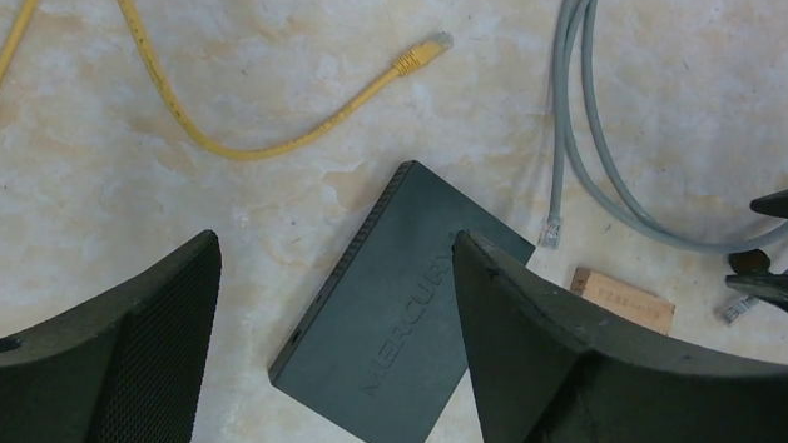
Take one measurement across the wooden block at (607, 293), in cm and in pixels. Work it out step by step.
True span ≈ 7.7 cm
Opposite edges: (572, 279), (670, 320)
Apparent span = √((670 − 572)² + (320 − 279)²) = 106 px
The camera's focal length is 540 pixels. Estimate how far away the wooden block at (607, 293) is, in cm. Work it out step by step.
Depth = focal length × true span ÷ apparent span = 540 × 7.7 ÷ 106 = 39.2 cm
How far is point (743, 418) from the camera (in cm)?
4.9
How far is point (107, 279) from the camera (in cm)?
31.7
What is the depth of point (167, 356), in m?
0.10
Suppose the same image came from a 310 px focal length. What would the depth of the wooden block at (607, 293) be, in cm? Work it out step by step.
Depth = focal length × true span ÷ apparent span = 310 × 7.7 ÷ 106 = 22.5 cm
